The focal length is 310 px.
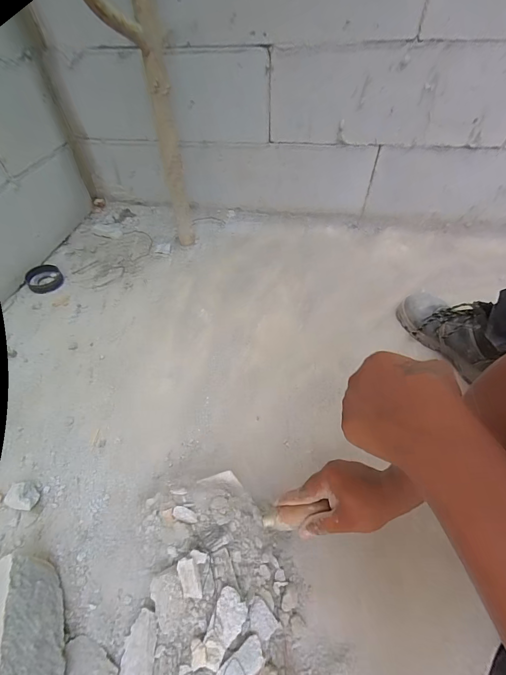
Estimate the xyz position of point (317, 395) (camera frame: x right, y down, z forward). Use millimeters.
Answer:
(125, 111, 596)

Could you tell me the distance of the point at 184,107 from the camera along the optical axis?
875 mm

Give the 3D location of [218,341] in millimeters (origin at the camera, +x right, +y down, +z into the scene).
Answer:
(-78, 10, 697)

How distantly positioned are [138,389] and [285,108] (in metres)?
0.761

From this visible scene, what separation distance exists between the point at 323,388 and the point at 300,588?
1.027 ft

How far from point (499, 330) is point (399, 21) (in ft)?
2.375

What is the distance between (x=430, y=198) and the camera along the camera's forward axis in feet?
3.119

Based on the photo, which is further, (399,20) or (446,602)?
(399,20)

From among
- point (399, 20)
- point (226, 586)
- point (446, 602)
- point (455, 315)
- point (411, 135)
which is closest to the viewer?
point (226, 586)

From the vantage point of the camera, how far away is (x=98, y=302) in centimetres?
78.7

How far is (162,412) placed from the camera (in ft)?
1.904

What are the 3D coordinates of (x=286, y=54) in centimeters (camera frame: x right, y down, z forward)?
(7.6, -64.7, 70.9)

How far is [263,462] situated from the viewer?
1.689 ft

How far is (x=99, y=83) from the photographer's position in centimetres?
91.9

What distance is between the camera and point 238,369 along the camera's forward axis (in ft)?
2.129

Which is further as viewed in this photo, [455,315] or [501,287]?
[501,287]

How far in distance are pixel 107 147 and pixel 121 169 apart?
2.80 inches

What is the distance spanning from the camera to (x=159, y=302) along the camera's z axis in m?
0.791

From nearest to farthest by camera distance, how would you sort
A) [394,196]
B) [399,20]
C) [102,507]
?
[102,507] < [399,20] < [394,196]

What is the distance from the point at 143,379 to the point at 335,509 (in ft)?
1.427

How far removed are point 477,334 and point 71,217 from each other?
3.849 feet

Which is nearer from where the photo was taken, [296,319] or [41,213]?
[296,319]

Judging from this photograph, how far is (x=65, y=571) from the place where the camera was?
416 mm
